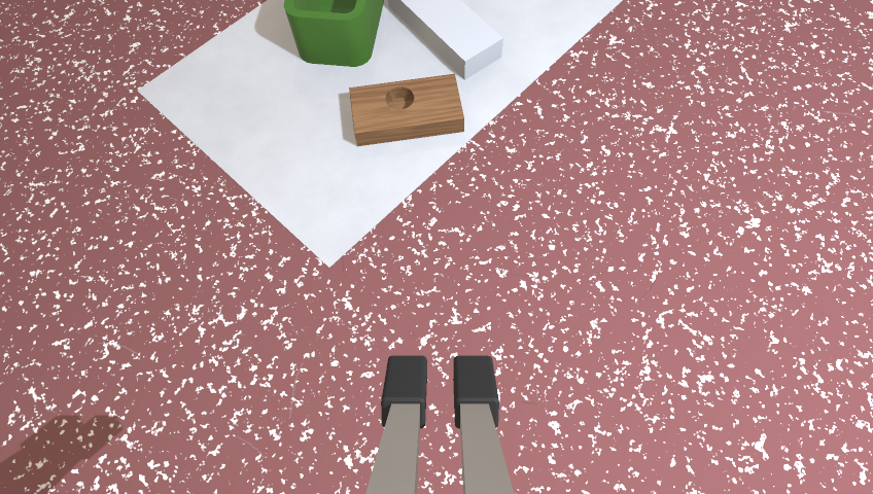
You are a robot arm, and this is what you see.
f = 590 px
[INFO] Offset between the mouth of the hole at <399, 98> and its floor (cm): 1.2 centimetres
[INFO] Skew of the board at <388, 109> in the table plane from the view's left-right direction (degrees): 9 degrees
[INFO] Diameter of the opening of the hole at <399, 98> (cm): 2.1 centimetres
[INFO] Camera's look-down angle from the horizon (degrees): 64 degrees
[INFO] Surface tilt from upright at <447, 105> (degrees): 90 degrees
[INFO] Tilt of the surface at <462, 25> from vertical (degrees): 90 degrees
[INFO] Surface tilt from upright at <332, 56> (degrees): 0 degrees
